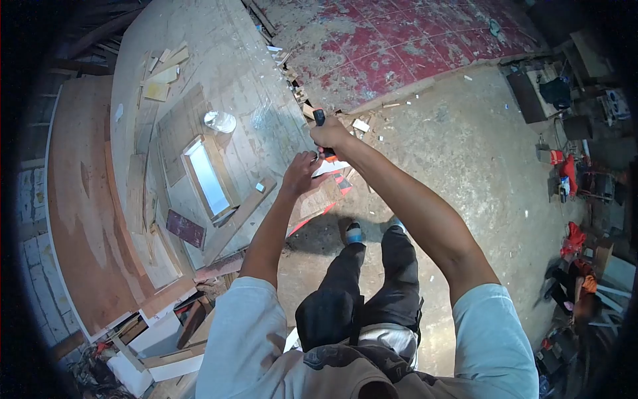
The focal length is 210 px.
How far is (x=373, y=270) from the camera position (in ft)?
4.516

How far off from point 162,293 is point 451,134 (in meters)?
2.427

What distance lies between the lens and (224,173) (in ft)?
1.885

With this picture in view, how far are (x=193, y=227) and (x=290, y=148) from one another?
463mm

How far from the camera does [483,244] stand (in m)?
1.267

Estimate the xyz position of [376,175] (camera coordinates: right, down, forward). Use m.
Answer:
(0.070, -0.047, 0.301)

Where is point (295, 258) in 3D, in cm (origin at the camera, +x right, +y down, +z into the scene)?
(-25.2, 37.4, 143.0)

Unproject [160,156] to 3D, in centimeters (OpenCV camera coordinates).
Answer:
(-71.7, -20.9, 62.1)

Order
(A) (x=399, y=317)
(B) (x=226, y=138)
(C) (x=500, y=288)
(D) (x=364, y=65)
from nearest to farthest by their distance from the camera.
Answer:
(C) (x=500, y=288), (A) (x=399, y=317), (B) (x=226, y=138), (D) (x=364, y=65)

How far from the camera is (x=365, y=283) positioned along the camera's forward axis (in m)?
1.398

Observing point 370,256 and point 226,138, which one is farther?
point 370,256

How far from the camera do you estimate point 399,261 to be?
80.3cm

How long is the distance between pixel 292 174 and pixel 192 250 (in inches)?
21.19

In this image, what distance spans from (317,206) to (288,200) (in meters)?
0.116

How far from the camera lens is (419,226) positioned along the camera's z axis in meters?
0.268

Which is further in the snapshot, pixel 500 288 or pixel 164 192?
pixel 164 192

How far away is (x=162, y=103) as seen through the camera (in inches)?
23.37

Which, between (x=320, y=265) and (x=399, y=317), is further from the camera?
(x=320, y=265)

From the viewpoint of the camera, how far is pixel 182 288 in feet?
4.233

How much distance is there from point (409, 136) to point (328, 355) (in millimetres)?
1270

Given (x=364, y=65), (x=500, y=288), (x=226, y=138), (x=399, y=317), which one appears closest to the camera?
(x=500, y=288)

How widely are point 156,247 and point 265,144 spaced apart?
709 mm

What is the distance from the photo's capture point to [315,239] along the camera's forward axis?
1401 mm
